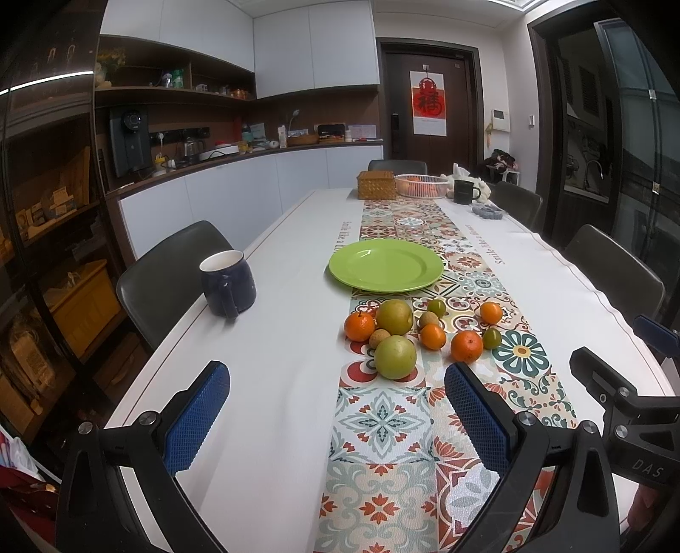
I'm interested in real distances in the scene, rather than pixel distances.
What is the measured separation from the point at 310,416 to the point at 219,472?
0.117 metres

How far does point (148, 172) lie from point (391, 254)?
55.93 inches

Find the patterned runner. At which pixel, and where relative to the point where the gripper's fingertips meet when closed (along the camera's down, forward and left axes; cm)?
[382, 425], offset (10.3, 10.6, -4.6)

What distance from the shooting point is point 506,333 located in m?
0.324

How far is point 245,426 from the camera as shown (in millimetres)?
240

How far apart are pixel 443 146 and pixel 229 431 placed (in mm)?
2711

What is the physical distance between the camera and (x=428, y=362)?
0.303m

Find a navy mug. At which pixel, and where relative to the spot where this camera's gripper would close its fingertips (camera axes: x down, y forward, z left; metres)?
[228, 282], offset (-0.045, 0.236, 0.162)

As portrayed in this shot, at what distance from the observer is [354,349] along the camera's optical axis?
1.096 feet

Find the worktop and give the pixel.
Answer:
(276,361)

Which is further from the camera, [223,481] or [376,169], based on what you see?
[376,169]

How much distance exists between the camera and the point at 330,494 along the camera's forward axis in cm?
17.7

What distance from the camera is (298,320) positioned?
395 mm

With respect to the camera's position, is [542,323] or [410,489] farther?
[542,323]

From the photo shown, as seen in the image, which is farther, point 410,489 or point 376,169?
point 376,169

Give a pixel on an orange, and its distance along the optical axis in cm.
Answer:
(467, 346), 27.6 cm

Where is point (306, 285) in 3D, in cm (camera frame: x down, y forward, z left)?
(-0.7, 48.3, 5.7)

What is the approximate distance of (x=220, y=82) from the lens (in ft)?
4.964

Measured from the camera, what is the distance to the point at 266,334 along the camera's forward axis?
37.0 centimetres

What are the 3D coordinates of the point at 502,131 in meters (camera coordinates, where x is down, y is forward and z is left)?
(-1.496, 1.768, -1.573)

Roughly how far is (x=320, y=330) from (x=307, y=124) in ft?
7.526

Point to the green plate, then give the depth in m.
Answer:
(386,265), 0.516 m
